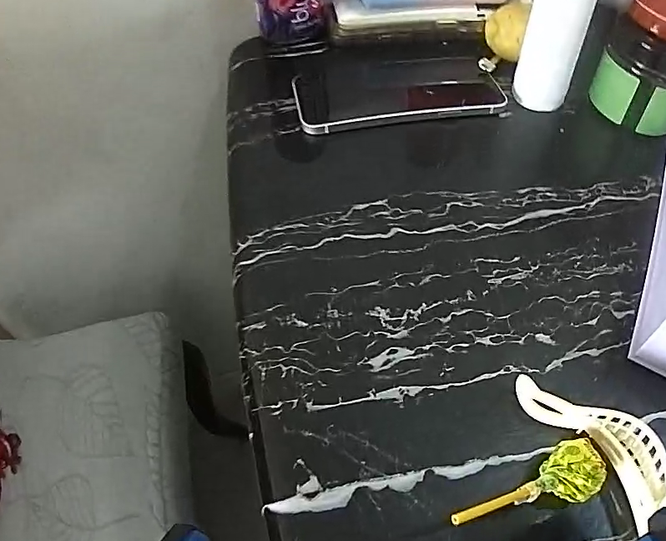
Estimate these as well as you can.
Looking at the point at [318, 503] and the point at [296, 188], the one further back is the point at [296, 188].
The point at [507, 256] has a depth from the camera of 10.5 inches.
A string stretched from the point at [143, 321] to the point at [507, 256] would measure 18.8 inches.
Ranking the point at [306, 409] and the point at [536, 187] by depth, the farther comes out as the point at [536, 187].
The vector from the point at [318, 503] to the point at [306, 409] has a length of 1.7 inches.
